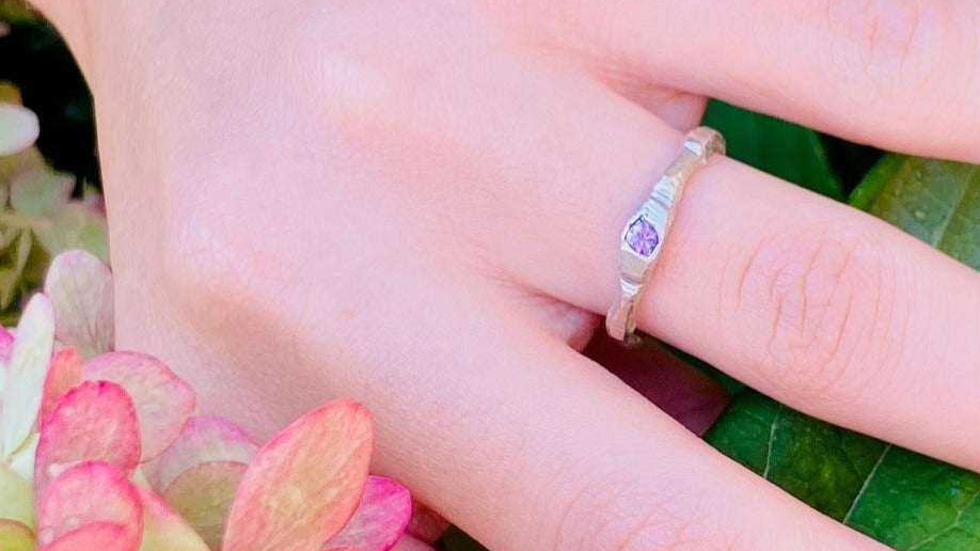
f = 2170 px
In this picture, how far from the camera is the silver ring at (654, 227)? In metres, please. 0.179 m
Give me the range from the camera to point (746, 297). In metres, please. 0.180 m
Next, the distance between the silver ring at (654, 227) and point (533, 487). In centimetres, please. 2.4 cm
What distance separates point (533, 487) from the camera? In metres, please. 0.174 m
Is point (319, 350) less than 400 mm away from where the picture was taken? yes
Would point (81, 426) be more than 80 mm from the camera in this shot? yes
